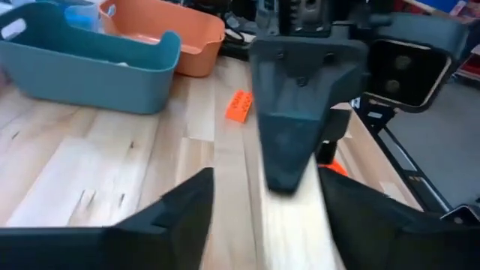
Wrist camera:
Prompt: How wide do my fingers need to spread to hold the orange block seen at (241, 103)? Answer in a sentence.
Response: It measures about 3cm.

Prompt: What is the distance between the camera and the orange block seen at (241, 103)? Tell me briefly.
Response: 41cm or so.

